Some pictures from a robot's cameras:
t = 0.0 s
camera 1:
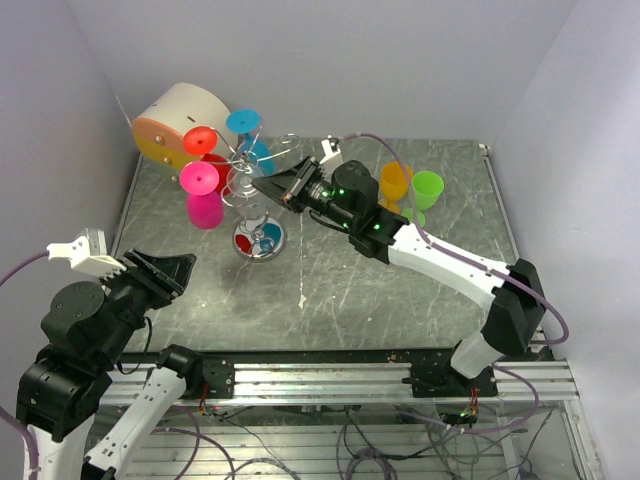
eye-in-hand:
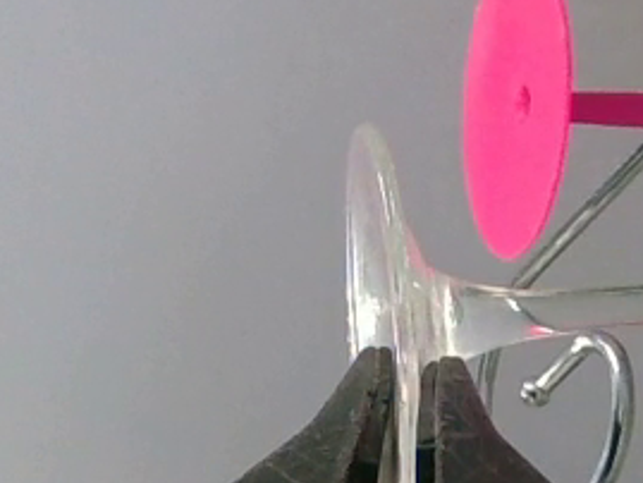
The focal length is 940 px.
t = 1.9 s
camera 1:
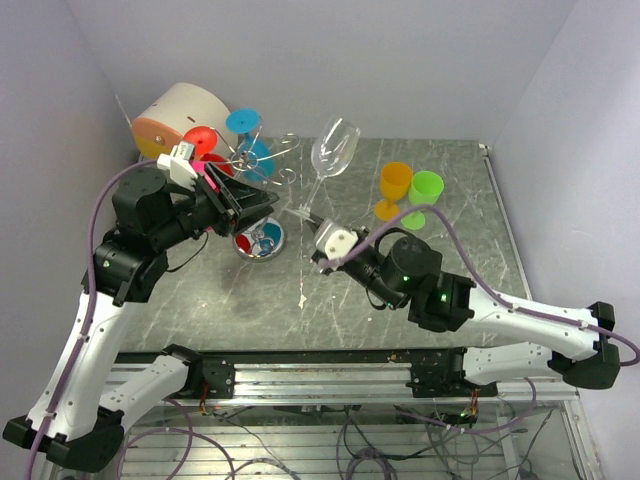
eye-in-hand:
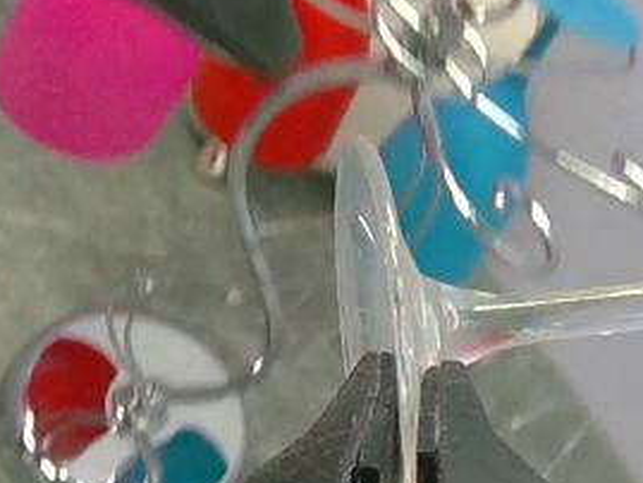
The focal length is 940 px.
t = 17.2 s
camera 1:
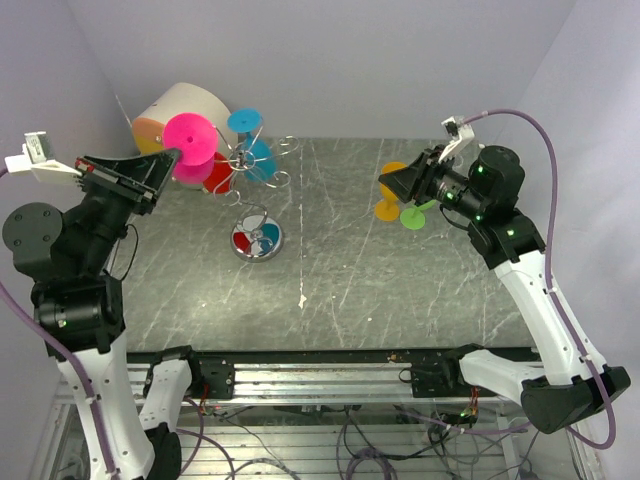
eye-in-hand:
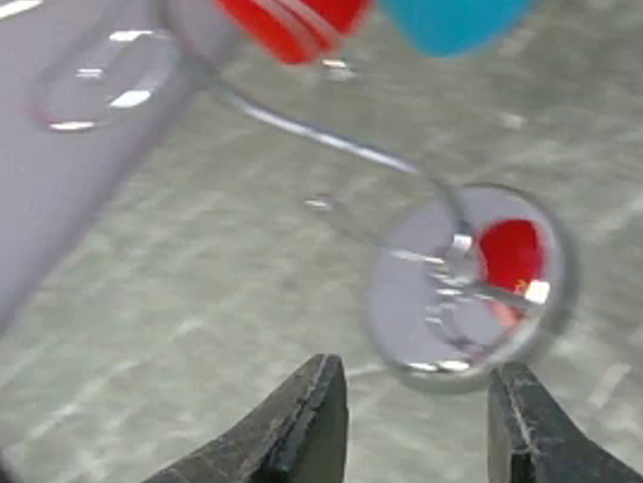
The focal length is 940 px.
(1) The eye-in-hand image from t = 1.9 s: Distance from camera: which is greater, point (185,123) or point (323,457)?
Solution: Point (185,123)
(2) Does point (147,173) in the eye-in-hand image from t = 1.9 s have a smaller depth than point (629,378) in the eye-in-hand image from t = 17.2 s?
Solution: Nope
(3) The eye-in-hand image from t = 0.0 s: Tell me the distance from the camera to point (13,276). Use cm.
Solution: ~59.3 cm
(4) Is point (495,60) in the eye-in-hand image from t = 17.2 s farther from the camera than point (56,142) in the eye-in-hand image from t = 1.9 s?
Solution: Yep
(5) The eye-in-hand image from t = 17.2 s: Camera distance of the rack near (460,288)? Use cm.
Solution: ~58.8 cm
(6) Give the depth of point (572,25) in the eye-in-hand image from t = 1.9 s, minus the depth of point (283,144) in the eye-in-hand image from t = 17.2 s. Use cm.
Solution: -38.7 cm
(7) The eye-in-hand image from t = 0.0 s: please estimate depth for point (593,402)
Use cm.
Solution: ~63.4 cm
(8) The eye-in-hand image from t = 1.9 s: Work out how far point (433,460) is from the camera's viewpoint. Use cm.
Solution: ~9.7 cm
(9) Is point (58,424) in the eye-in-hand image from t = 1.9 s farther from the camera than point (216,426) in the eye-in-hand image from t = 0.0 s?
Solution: Nope
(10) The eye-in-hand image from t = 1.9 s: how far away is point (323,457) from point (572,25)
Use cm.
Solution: ~34.1 cm
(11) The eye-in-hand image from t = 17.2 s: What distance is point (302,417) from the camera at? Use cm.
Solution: ~11.4 cm
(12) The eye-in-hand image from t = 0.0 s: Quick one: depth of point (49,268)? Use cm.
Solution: ~59.2 cm
